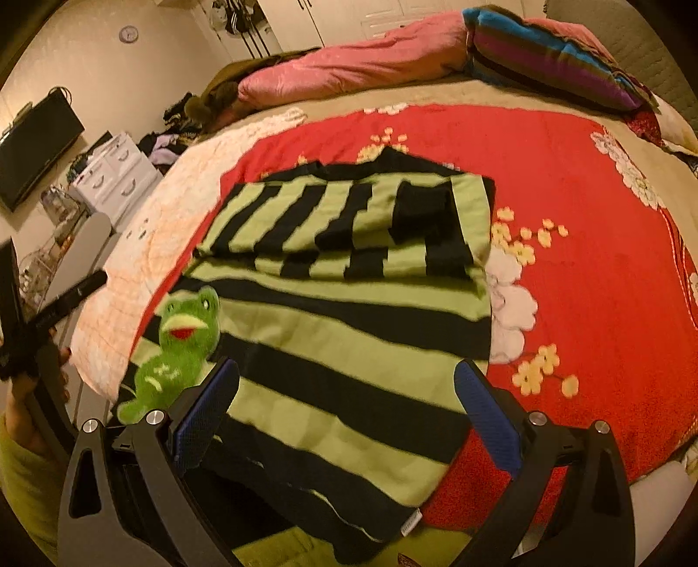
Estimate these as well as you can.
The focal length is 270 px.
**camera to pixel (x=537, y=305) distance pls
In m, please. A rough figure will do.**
0.20

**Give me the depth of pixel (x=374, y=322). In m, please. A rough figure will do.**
0.24

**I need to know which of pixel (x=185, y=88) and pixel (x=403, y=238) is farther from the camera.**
pixel (x=185, y=88)

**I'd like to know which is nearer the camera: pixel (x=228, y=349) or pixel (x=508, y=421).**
pixel (x=508, y=421)

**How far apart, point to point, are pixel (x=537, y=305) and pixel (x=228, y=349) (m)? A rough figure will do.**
0.33

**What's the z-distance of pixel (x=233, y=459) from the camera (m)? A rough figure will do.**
0.21

